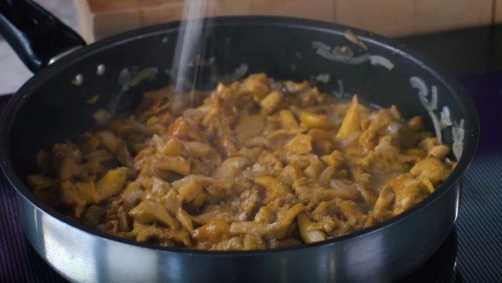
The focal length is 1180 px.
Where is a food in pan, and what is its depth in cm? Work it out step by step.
Location: (241, 167)
Edges: (27, 177), (449, 160)
Span in pixels = √((449 - 27)² + (177 - 160)²) = 422 px
True span ≈ 24.5 cm
Distance = focal length · true span / span in pixels = 1180 · 24.5 / 422 = 68.5 cm
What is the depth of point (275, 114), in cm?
75.1
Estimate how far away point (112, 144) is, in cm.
71.8
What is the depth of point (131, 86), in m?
0.767
